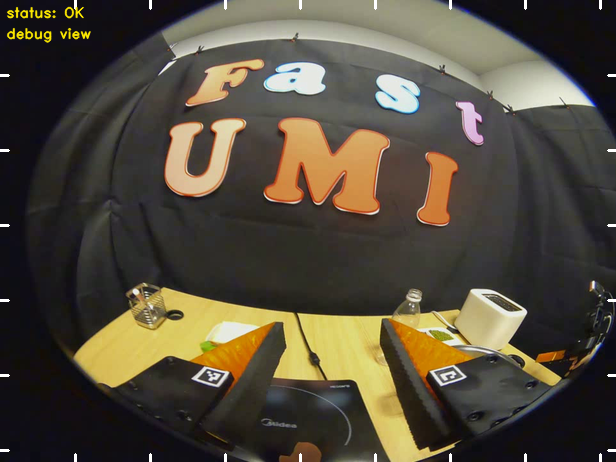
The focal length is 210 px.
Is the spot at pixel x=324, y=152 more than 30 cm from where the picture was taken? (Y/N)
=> Y
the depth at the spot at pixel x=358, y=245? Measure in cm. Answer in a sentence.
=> The spot at pixel x=358, y=245 sits about 64.2 cm away.
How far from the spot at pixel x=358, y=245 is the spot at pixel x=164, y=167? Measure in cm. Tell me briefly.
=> Roughly 75.9 cm.
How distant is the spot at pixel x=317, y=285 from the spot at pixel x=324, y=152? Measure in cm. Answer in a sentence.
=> It's about 48.9 cm.
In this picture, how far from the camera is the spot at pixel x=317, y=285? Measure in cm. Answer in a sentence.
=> It's roughly 67.0 cm from the lens.
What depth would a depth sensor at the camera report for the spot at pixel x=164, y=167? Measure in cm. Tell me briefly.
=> Somewhere near 57.0 cm.
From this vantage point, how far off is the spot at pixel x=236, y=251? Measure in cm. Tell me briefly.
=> Roughly 63.9 cm from the viewpoint.
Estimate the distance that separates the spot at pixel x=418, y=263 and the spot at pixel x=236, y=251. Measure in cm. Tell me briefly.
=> Straight line: 63.6 cm.
